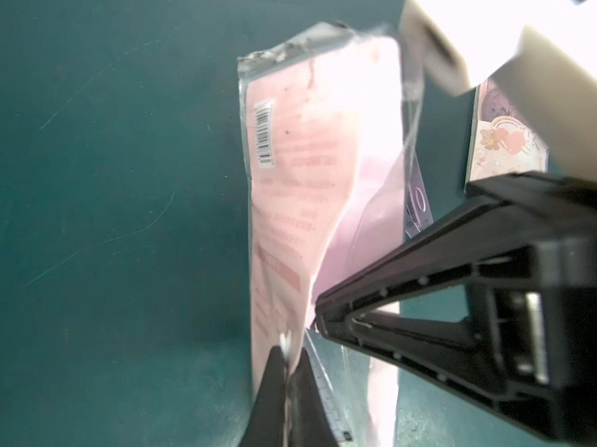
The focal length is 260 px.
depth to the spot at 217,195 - 20.3 centimetres
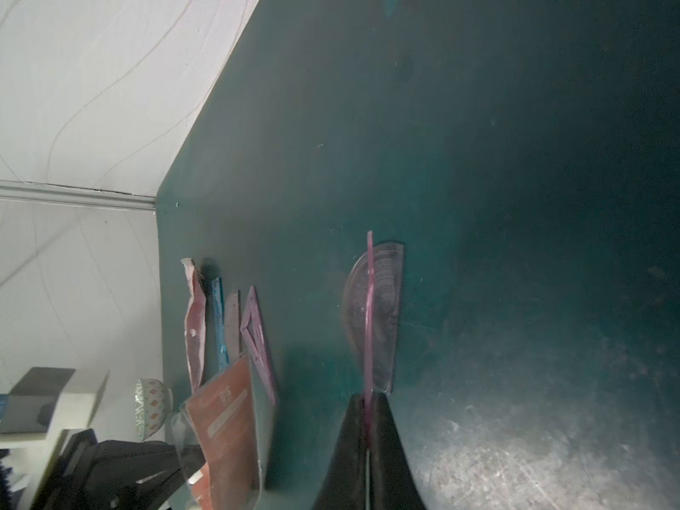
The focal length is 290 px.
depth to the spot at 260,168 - 36.4 centimetres
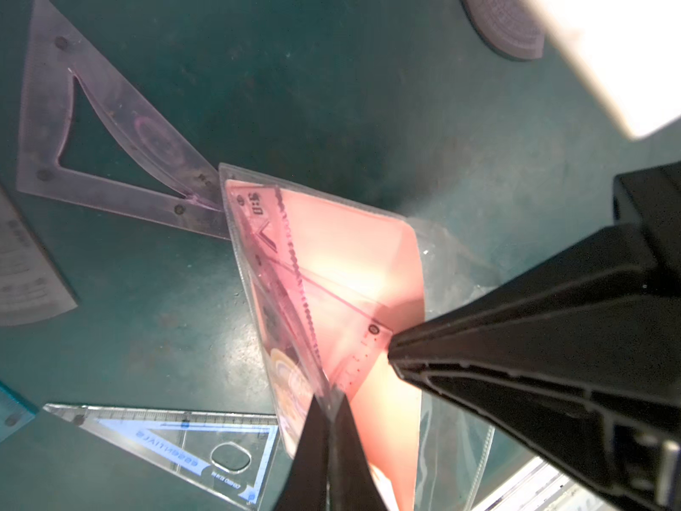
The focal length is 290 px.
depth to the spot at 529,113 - 16.9 centimetres
